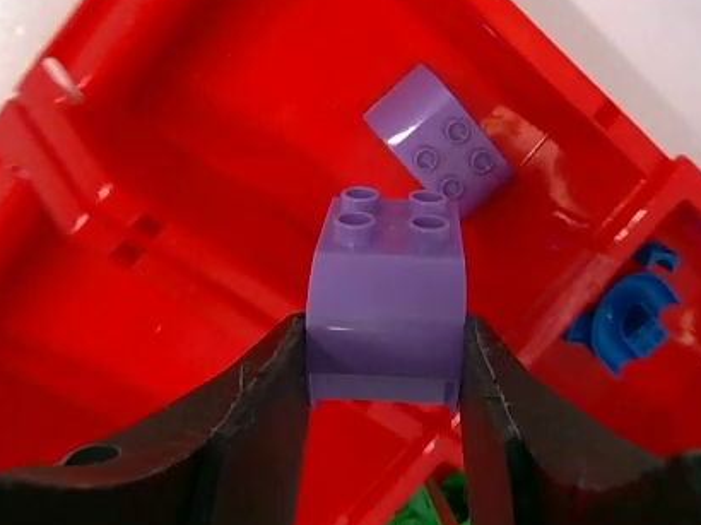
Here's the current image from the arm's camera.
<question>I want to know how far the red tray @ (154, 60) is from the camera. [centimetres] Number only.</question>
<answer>24.1</answer>
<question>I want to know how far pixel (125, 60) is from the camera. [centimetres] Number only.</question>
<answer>21.6</answer>
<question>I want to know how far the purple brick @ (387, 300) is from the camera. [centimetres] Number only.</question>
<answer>14.1</answer>
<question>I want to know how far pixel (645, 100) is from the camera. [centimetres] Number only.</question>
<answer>28.0</answer>
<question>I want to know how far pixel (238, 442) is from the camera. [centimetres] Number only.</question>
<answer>8.5</answer>
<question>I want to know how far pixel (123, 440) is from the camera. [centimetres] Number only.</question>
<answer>8.4</answer>
